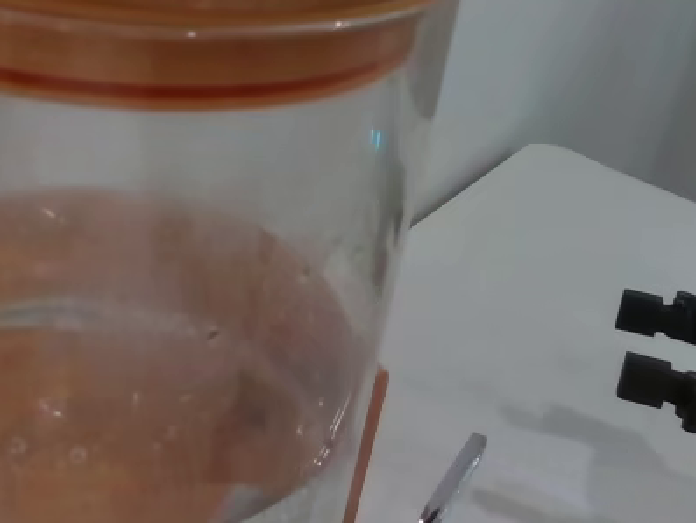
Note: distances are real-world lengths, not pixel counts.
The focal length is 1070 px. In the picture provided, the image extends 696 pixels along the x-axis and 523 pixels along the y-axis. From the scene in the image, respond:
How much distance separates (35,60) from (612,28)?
73.5 centimetres

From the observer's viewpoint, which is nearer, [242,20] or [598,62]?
[242,20]

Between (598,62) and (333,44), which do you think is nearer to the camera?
(333,44)

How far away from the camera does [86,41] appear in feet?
0.520

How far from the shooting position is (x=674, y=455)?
1.637ft

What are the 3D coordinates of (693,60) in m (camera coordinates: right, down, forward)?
(0.361, -0.210, 1.108)

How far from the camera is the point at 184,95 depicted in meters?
0.173

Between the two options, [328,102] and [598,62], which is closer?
[328,102]

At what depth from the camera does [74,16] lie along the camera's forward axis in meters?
0.154

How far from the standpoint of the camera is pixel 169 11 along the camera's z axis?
0.507 ft

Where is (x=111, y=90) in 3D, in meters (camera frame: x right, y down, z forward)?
(-0.038, -0.027, 0.169)

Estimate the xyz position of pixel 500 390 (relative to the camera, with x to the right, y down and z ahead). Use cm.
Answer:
(7.4, 6.2, 52.0)

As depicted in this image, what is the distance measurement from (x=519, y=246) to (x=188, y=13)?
497mm

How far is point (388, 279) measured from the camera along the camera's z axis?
23.15 inches

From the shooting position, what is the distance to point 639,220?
0.681m

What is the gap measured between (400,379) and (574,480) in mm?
93

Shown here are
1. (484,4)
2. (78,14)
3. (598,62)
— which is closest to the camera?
(78,14)

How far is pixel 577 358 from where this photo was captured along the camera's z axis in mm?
550

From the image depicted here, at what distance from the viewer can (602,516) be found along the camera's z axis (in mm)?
460

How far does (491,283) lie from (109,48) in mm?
456

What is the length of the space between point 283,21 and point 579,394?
15.67 inches

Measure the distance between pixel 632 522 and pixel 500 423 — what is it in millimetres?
73

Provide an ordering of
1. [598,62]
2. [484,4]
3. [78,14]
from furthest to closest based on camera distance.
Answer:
1. [598,62]
2. [484,4]
3. [78,14]
